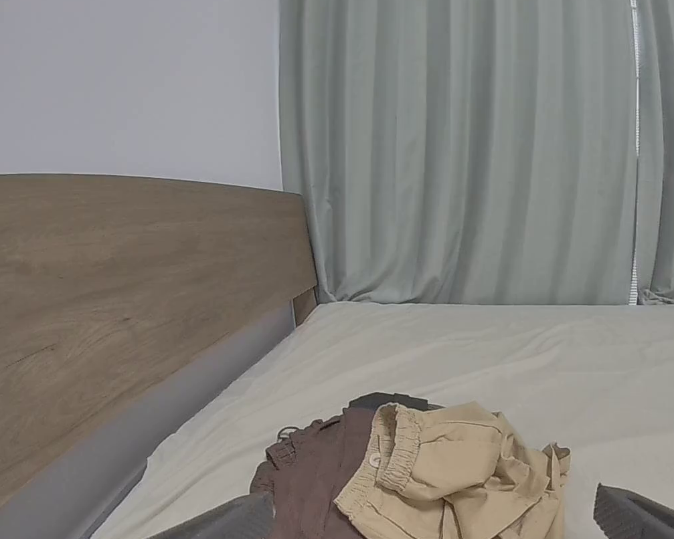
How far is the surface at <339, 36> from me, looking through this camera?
134.2 cm

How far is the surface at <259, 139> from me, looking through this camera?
133.3 cm

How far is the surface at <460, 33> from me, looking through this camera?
122.2 cm

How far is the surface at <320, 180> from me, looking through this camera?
147.4 cm

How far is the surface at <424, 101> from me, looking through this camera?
133.5 cm

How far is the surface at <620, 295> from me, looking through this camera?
120.4 cm

